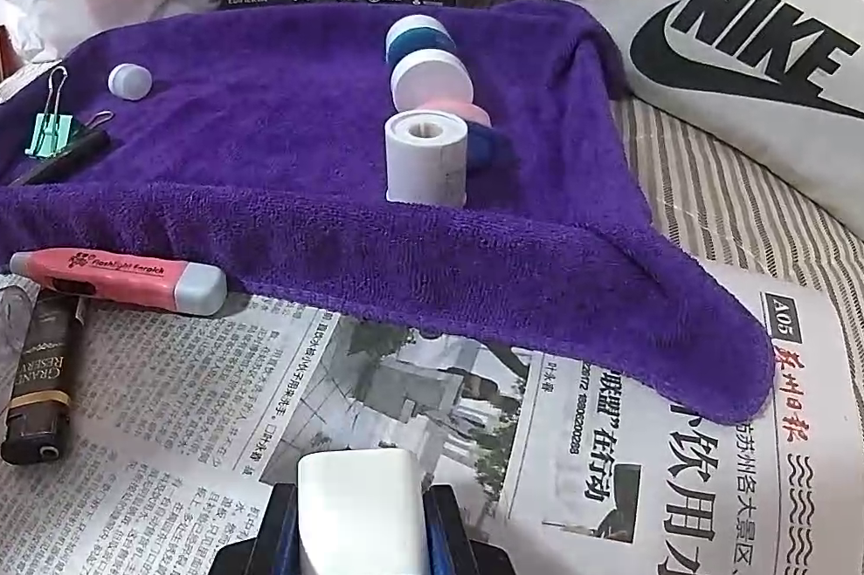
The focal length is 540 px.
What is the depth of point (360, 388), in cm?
15.2
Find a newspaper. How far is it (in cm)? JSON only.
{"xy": [640, 512], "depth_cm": 12.0}
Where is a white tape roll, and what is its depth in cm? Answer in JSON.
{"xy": [427, 147], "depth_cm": 16.6}
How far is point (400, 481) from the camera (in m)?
0.107
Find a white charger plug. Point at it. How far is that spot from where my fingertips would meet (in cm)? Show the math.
Where the fingertips would meet: pixel (368, 512), depth ≈ 12.9 cm
White charger plug: pixel (363, 556), depth ≈ 9.8 cm
Forward = object depth − fingertip depth = 9.8 − 12.9 = -3.1 cm
Right of the fingertips ≈ -0.1 cm
Down from the fingertips ≈ 0.0 cm
Distance = √(forward² + right² + down²) = √((-3.1)² + (-0.1)² + 0.0²) = 3.1 cm
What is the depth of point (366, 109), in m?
0.241
